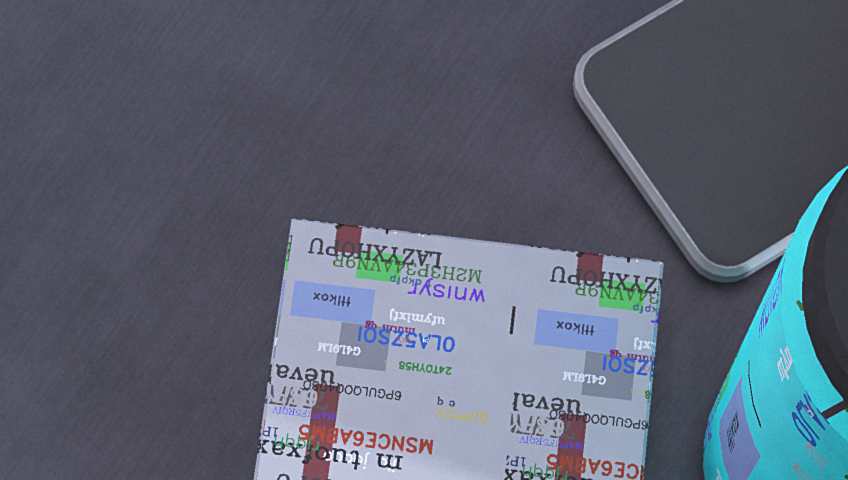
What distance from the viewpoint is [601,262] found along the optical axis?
0.574 meters

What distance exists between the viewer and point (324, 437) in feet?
1.836

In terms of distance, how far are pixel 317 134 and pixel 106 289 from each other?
0.065 metres

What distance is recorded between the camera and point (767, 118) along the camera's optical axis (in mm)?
605

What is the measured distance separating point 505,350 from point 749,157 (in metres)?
0.084

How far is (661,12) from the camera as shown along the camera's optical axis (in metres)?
0.614

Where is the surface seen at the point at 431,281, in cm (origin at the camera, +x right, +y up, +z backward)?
(0.2, -1.0, -57.2)

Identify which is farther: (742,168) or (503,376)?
(742,168)

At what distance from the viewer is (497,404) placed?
0.562 meters

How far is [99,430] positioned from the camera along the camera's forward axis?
0.587 metres

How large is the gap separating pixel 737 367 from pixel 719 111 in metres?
0.099

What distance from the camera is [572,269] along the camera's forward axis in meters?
0.573

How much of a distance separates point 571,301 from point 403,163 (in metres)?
0.064

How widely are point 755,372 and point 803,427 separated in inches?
1.09

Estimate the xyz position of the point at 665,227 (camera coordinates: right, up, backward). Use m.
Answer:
(0.059, 0.003, -0.603)

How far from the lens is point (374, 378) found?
0.564 m

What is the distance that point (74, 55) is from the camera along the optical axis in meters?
0.618

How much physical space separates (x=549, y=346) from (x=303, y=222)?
2.53 inches

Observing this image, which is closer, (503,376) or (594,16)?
(503,376)

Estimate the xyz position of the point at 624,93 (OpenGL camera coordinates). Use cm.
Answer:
(4.9, 3.6, -60.7)
